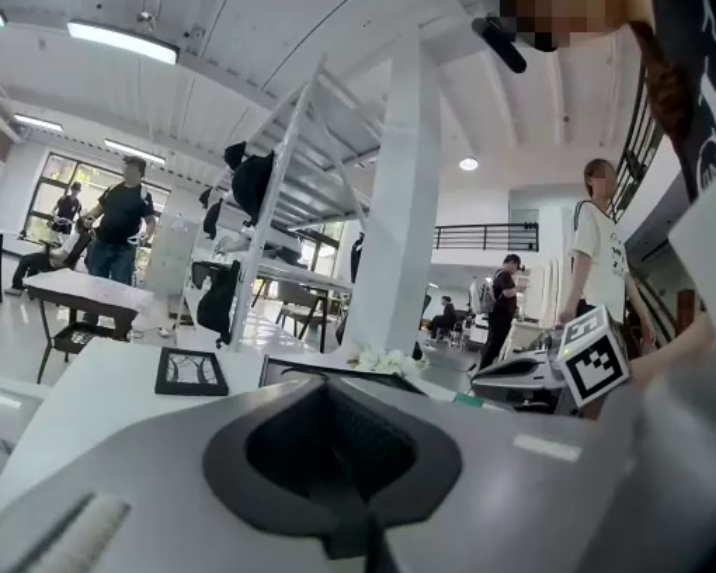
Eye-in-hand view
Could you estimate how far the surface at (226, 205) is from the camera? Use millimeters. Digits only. 1288
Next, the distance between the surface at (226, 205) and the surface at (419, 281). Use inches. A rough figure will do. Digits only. 55
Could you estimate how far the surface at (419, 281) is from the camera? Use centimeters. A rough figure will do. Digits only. 88
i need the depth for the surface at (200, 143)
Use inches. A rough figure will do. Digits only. 100
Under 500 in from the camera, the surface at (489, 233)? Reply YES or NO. YES
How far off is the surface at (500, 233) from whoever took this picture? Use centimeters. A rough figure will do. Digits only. 520
